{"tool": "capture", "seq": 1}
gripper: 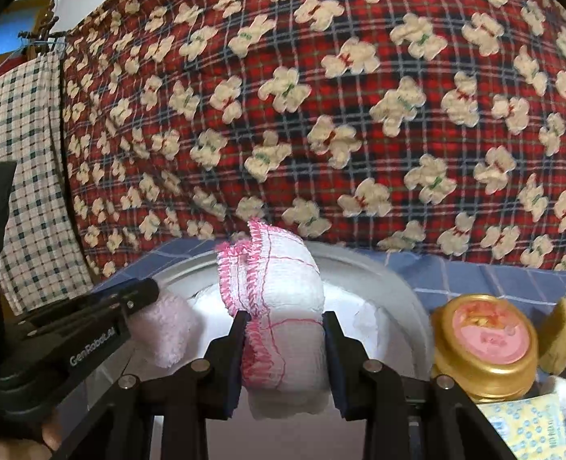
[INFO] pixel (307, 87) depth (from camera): 0.303m
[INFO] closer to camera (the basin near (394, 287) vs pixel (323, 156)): the basin near (394, 287)
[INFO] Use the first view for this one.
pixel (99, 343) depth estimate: 0.078m
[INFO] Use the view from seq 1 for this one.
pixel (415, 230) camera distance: 0.341m
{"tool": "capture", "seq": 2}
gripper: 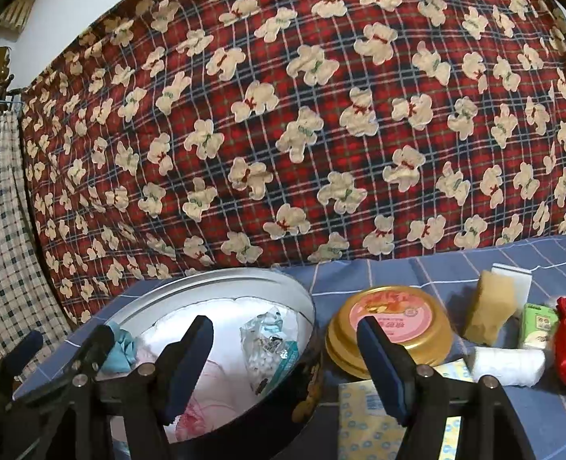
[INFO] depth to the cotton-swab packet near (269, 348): 0.188m
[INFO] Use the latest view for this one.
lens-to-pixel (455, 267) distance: 0.322m
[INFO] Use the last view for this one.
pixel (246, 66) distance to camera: 0.331m
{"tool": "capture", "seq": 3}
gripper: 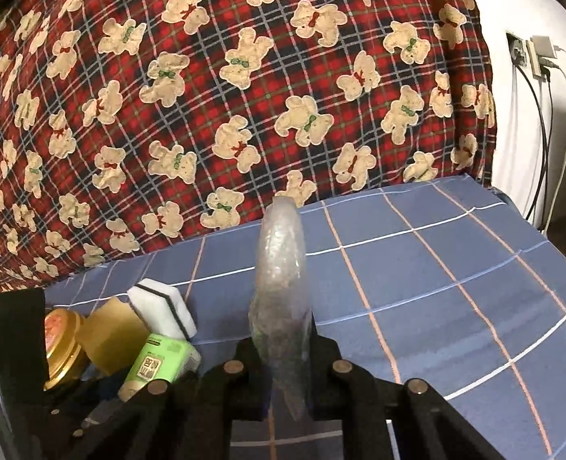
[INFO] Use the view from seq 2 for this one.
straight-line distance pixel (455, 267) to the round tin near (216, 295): 0.377m
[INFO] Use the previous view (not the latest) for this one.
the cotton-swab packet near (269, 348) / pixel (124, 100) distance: 0.526m
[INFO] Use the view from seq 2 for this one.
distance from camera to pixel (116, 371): 0.182m
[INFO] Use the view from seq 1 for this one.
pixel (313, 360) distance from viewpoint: 0.089m
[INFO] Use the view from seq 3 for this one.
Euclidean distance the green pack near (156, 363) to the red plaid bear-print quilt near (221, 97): 0.301m
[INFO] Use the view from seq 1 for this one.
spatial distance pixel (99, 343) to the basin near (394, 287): 0.212m
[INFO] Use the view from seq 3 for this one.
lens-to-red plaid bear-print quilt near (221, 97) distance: 0.280m
